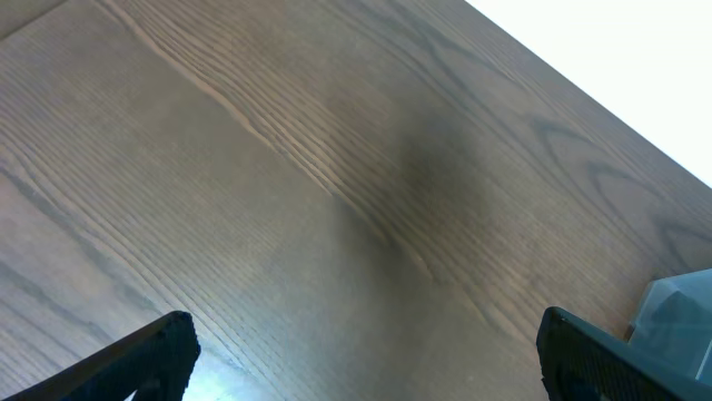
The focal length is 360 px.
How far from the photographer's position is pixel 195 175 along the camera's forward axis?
0.372 meters

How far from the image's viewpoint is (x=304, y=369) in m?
0.338

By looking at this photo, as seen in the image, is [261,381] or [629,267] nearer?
[261,381]

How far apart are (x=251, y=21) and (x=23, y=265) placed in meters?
0.346

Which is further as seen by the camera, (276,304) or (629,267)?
(629,267)

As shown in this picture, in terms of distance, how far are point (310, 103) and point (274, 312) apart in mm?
235

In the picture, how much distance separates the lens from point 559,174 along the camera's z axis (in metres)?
0.454

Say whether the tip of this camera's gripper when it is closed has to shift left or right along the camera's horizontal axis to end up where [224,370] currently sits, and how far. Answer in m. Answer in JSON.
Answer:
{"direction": "left", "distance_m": 0.121}

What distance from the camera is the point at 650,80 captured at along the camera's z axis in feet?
1.460

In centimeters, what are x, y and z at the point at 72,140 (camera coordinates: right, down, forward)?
(-28.8, -6.0, 36.0)

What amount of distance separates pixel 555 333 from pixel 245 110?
1.267 ft

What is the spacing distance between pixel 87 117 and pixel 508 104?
0.490 meters

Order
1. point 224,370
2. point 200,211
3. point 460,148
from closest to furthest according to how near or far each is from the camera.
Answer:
point 224,370 < point 200,211 < point 460,148

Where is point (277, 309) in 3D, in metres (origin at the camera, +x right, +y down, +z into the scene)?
(-0.078, 0.105, 0.350)

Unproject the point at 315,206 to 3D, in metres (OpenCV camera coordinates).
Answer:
(-0.046, 0.006, 0.386)

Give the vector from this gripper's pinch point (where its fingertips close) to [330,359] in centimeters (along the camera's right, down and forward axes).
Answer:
(-2.5, 11.8, 25.0)

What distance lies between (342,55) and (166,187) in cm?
25.6

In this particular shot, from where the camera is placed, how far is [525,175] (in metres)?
0.445

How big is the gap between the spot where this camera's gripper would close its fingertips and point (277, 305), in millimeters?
275

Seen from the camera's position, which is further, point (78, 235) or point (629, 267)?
point (629, 267)

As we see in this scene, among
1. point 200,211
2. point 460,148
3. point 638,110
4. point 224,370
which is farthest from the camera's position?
point 638,110

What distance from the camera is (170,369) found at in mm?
87

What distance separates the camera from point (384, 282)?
376 mm

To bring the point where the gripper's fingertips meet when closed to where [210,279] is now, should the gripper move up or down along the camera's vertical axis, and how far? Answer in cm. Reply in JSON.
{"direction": "down", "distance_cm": 4.1}

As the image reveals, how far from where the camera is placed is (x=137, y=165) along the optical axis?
36.4 centimetres

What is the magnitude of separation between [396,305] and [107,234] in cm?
29.0

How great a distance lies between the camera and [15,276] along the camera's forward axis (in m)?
0.318
